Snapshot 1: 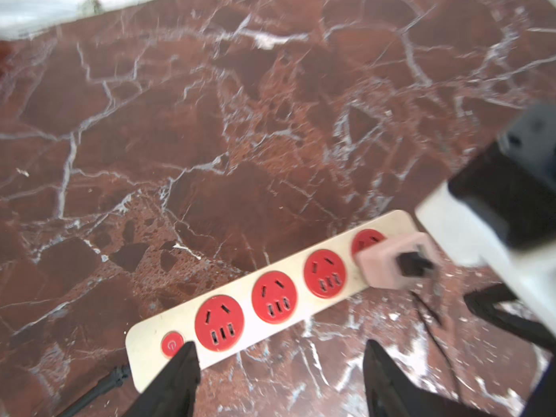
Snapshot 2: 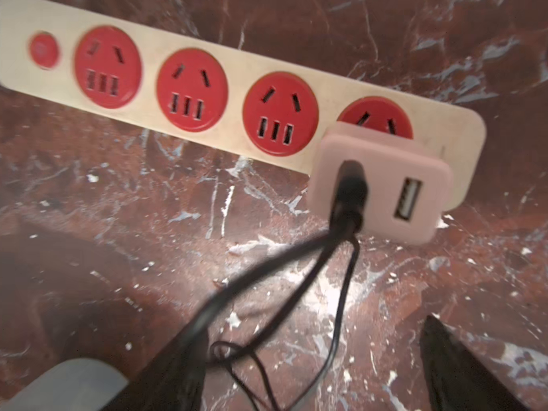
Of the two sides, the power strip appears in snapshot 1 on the left.
